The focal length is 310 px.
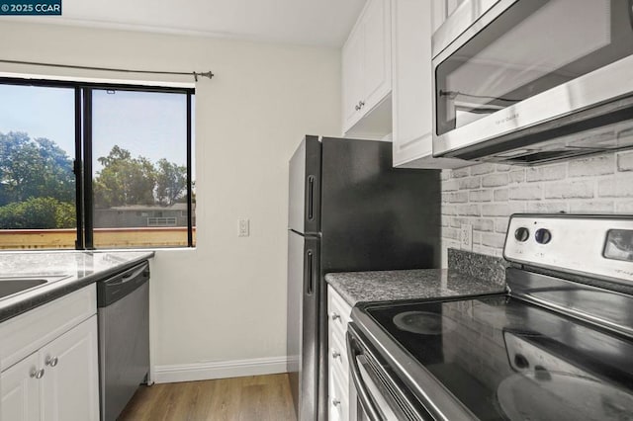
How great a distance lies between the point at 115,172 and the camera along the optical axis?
2.30 meters

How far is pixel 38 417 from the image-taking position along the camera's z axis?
1140 mm

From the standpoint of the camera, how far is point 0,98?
2182mm

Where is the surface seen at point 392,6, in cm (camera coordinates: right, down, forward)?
(36, -97, 148)

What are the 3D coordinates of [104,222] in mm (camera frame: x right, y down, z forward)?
(-1557, 91, 2303)

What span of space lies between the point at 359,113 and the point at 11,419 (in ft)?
6.62

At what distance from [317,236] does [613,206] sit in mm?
1075

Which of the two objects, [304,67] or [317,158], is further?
[304,67]

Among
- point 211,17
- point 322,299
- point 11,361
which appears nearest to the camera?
point 11,361

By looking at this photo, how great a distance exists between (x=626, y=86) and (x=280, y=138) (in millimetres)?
2048

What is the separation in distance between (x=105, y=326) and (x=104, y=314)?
2.5 inches

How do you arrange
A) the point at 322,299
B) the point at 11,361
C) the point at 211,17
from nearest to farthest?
the point at 11,361 < the point at 322,299 < the point at 211,17

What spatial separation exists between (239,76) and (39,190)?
5.36ft

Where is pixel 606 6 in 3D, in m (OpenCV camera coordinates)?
(0.50, -0.35, 0.54)

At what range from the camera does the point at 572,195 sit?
99cm

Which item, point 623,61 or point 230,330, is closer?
point 623,61

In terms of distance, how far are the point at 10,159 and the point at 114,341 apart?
1.59m

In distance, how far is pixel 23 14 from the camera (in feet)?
6.50

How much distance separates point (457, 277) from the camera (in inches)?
55.1

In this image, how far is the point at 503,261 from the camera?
47.9 inches

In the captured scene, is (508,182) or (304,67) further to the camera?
(304,67)

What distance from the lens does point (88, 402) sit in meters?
1.45

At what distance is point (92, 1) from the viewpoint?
187 cm
